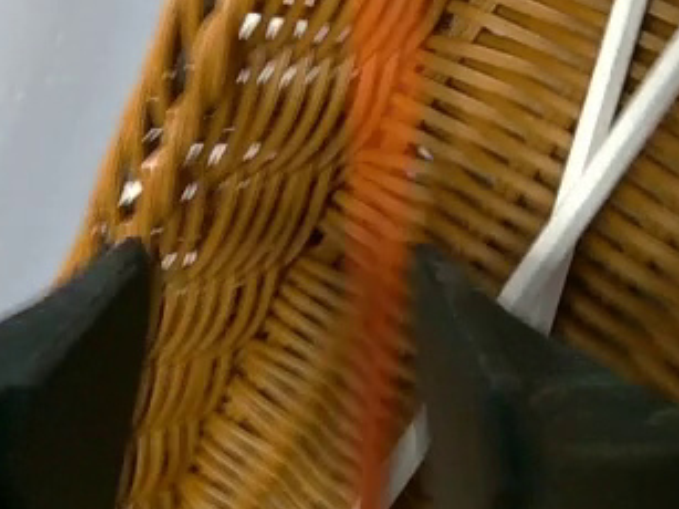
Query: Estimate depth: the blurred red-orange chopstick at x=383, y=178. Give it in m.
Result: 0.195 m.
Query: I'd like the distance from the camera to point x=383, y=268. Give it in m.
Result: 0.199 m.
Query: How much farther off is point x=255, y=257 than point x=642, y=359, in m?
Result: 0.033 m.
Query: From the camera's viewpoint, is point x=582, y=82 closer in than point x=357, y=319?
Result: Yep.
